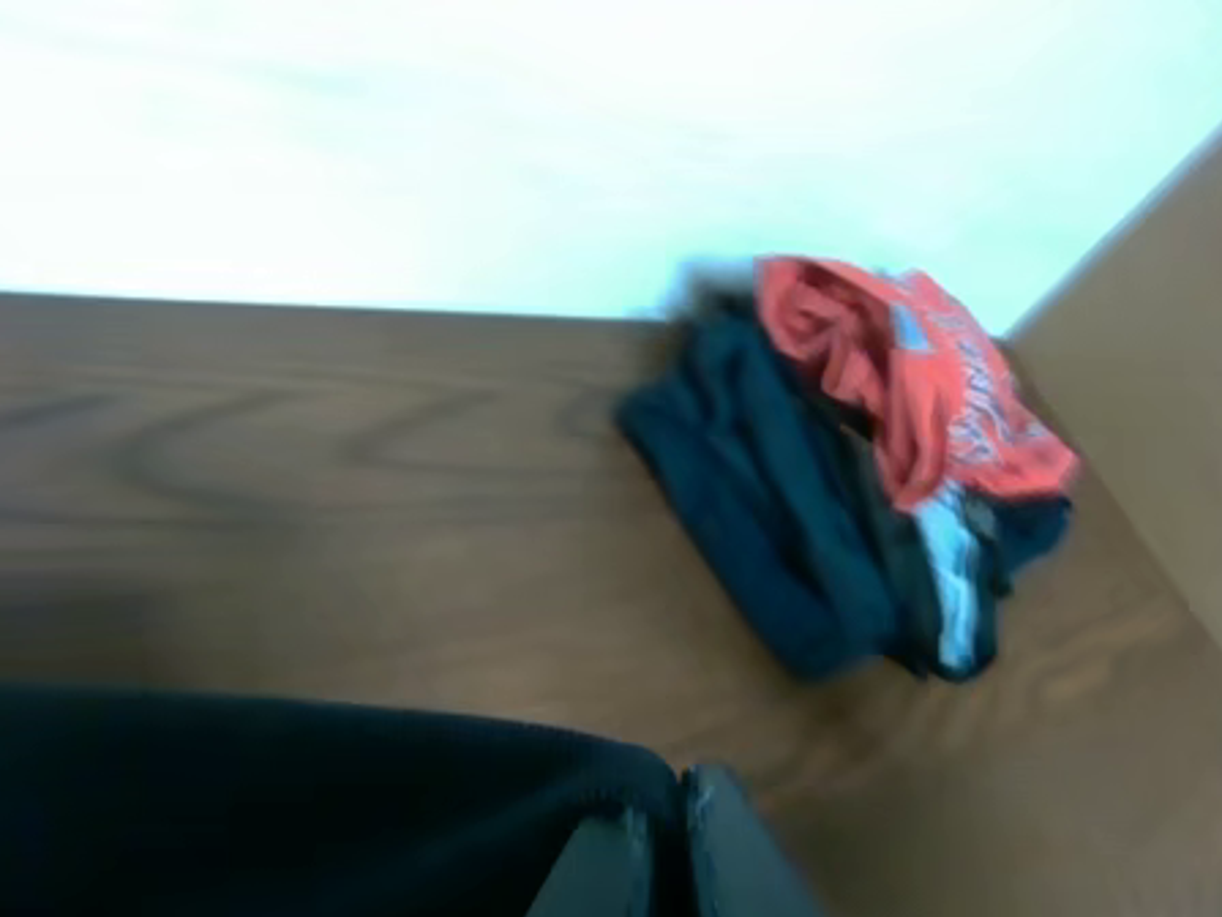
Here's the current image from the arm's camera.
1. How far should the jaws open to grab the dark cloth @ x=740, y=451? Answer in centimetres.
10.4 centimetres.
